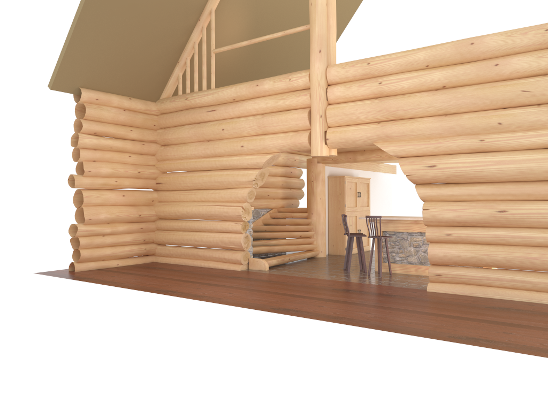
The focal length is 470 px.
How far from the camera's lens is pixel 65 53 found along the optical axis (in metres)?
10.5

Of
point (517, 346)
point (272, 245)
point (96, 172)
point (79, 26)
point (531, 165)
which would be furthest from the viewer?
point (272, 245)

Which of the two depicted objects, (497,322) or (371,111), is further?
(371,111)

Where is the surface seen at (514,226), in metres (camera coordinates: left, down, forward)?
(-4.00, 0.34, 7.88)

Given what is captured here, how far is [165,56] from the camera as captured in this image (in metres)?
12.3

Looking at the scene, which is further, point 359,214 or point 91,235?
point 359,214

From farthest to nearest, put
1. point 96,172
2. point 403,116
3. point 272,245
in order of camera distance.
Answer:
1. point 272,245
2. point 96,172
3. point 403,116

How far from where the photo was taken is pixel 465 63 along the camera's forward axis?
8.38 metres

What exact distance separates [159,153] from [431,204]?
296 inches

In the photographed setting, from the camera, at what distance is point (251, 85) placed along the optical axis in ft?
36.4

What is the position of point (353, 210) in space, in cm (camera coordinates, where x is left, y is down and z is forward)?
(-247, 14, 1473)

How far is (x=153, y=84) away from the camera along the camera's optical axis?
1266 centimetres

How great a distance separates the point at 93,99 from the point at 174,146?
7.59ft

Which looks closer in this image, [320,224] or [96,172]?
[96,172]

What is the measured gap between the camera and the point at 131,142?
40.5ft

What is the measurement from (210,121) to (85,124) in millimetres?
2976

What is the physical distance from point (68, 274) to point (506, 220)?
9.13m

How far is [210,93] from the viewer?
11891 millimetres

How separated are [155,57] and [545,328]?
10.4 meters

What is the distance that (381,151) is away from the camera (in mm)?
12721

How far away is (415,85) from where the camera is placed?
8.87 metres

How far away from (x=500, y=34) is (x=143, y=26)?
779 cm

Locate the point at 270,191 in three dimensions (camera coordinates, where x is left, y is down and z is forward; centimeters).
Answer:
(10, -43, 1424)
